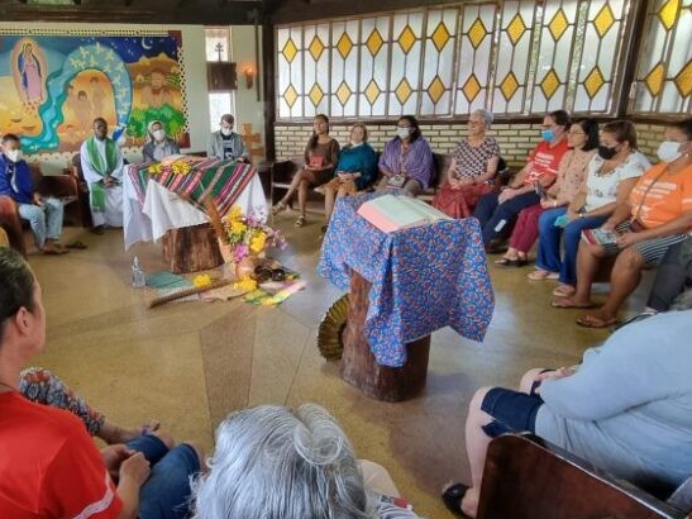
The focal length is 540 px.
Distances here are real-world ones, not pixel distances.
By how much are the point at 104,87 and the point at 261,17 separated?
2512 mm

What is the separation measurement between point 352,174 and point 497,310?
269cm

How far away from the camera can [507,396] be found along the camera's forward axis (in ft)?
6.20

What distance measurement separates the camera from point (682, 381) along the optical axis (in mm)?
1348

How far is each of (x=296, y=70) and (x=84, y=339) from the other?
20.2 feet

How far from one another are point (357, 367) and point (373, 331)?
0.34 meters

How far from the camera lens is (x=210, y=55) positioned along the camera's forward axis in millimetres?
7780

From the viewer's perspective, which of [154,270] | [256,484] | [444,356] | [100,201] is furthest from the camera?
[100,201]

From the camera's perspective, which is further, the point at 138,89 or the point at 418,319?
the point at 138,89

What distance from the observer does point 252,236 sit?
14.0 ft

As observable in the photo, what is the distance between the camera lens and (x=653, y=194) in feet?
12.2

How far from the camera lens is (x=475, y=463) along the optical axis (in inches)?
76.4

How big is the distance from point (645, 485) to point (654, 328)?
448 mm

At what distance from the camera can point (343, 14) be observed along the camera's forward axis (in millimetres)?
7633

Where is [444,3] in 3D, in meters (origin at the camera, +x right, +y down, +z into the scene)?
(1.08, -3.06, 7.12)

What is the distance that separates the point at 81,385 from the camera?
8.50 feet

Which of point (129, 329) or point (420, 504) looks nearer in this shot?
point (420, 504)

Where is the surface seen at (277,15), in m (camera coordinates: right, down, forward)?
(-1.05, -3.48, 7.95)

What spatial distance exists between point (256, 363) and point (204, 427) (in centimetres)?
66

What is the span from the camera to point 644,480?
154 centimetres

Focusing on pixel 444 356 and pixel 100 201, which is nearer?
pixel 444 356

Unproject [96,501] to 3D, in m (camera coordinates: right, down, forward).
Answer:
(-0.47, 0.46, 0.93)

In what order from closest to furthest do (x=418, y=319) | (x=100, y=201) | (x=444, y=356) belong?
(x=418, y=319) < (x=444, y=356) < (x=100, y=201)
